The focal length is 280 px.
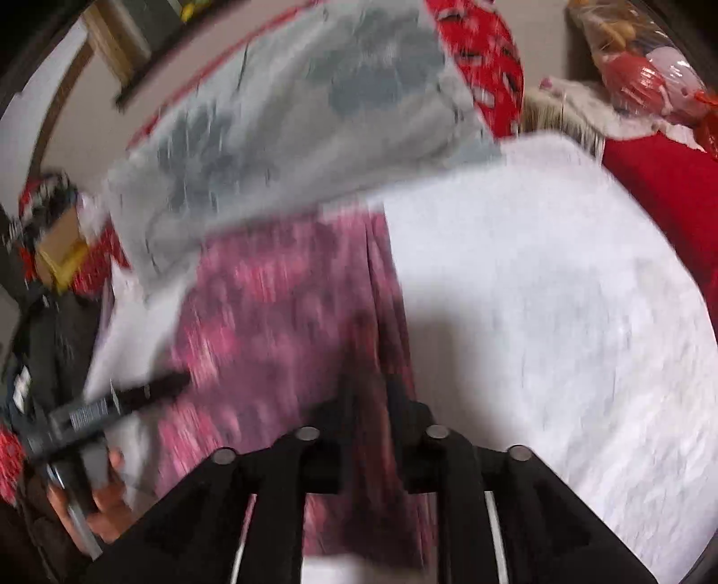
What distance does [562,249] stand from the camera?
17.6 cm

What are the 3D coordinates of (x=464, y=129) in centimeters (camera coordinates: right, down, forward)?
(11.3, -20.0, 25.0)

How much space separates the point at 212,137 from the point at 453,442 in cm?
38.7

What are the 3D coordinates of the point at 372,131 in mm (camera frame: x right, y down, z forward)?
(9, -188, 255)

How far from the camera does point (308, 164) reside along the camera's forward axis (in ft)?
0.927

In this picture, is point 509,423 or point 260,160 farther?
point 260,160

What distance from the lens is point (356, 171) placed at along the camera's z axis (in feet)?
0.948

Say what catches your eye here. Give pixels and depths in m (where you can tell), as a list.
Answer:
- plain red cloth [663,189]
- white cover [538,314]: 0.161 m
- pink cloth [278,314]

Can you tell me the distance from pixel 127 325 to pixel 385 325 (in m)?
0.600

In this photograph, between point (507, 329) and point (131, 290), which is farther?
point (131, 290)

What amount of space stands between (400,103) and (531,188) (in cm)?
16.1

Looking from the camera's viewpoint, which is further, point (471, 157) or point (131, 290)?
point (131, 290)

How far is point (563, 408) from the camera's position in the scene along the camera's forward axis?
0.404ft

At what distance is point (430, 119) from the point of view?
0.796 ft

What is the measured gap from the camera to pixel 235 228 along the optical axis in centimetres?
33.7

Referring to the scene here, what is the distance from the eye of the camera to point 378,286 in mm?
211

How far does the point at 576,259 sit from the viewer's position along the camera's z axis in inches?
6.54

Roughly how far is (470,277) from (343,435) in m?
0.160
